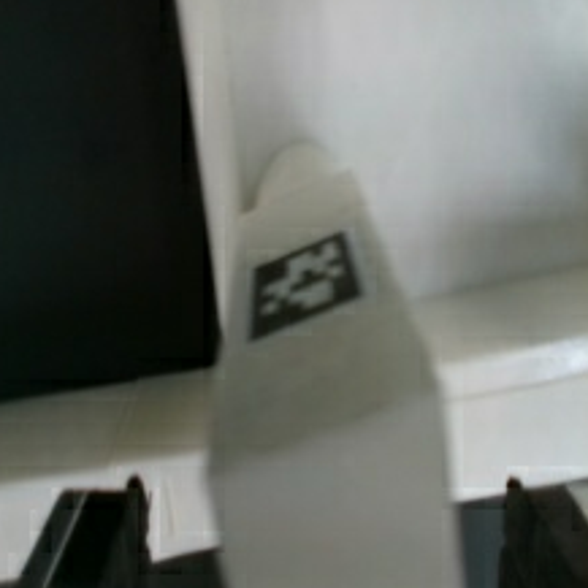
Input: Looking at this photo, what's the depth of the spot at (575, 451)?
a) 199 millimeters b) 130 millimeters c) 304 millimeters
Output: b) 130 millimeters
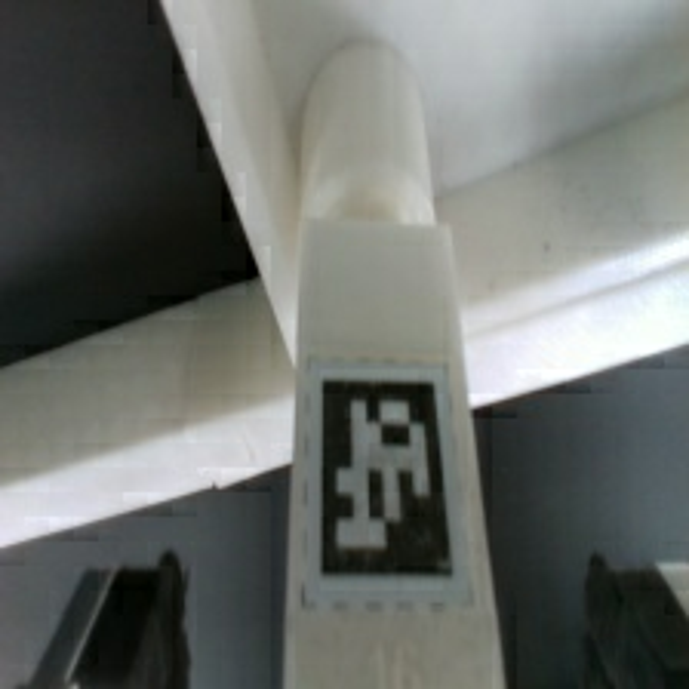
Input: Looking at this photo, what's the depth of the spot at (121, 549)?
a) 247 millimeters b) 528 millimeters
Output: a) 247 millimeters
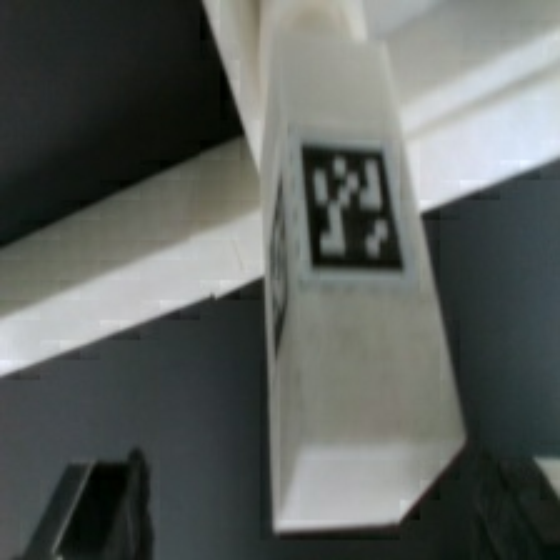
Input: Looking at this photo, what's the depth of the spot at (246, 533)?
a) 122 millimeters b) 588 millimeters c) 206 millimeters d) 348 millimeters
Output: d) 348 millimeters
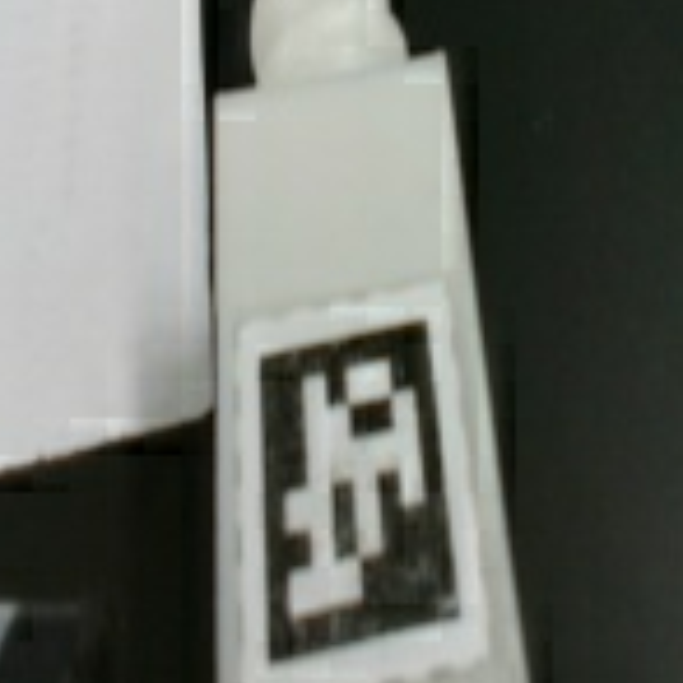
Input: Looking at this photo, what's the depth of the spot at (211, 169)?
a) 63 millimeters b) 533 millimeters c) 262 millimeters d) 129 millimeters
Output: d) 129 millimeters
